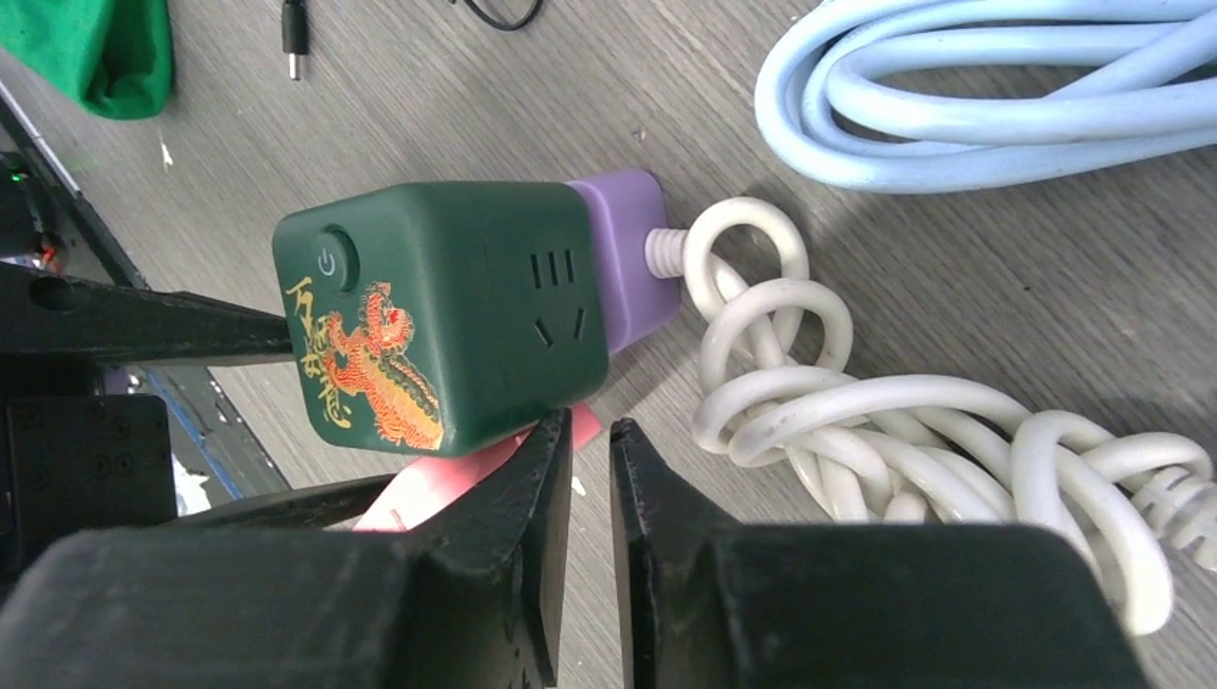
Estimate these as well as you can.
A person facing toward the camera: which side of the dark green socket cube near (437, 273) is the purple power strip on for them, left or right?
left
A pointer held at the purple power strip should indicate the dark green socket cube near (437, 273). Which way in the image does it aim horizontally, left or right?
left
